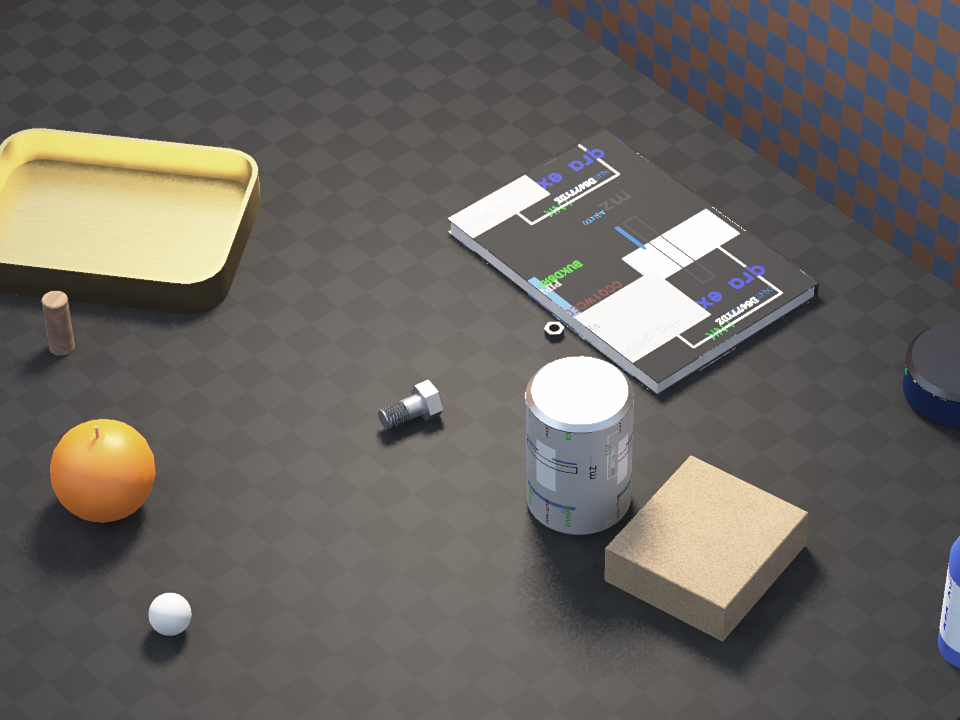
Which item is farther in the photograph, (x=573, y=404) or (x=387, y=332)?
(x=387, y=332)

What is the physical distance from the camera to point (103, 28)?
2488 mm

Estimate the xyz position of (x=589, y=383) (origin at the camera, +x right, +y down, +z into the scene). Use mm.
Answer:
(75, 16, 2012)

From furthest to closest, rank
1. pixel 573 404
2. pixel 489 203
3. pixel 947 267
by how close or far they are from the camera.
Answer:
pixel 947 267, pixel 489 203, pixel 573 404

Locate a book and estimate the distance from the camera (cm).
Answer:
(632, 261), 224.3 cm

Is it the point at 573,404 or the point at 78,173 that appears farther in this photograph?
the point at 78,173

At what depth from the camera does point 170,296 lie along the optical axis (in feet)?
7.28

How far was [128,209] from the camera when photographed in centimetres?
231.4

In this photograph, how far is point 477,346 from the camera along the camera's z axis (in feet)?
7.22

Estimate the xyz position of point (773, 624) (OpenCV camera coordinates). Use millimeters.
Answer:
(199, 180, 1998)

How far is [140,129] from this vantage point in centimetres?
239.0

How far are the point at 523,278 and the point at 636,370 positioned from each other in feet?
0.41

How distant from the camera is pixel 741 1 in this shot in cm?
255.6

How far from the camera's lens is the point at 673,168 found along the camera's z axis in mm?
2344

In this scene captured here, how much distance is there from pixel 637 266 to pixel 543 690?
0.41 metres

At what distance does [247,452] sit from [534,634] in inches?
10.63

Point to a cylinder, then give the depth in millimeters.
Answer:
(58,323), 2176 millimeters

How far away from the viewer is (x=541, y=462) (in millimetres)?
2020

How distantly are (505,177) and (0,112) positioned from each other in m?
0.42
